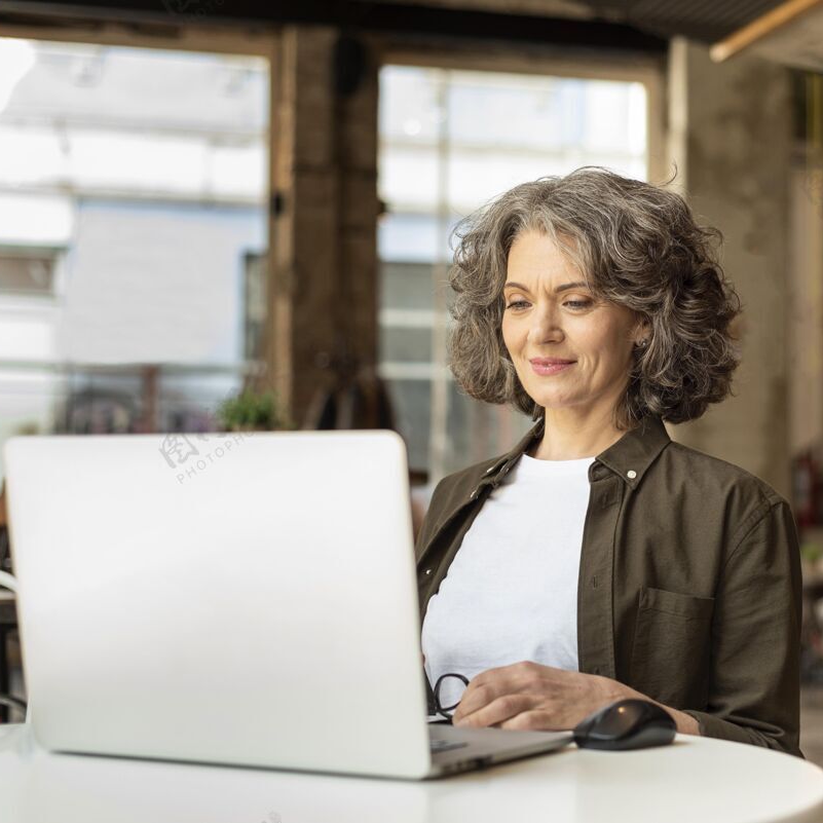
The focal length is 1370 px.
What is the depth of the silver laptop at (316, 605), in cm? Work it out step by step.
Opposite edges: (43, 746), (569, 736)
True size ≈ 36.8 cm
Size in the image = sqrt((569 - 43)^2 + (746 - 736)^2) = 526 px
Distance from the camera = focal length * true size / size in the image = 1370 * 36.8 / 526 = 95.8 cm
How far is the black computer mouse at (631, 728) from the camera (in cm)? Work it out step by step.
Opposite edges: (572, 732), (675, 721)
True size ≈ 8.3 cm
Size in the image = sqrt((675 - 572)^2 + (732 - 721)^2) = 104 px
Distance from the camera = focal length * true size / size in the image = 1370 * 8.3 / 104 = 109.3 cm
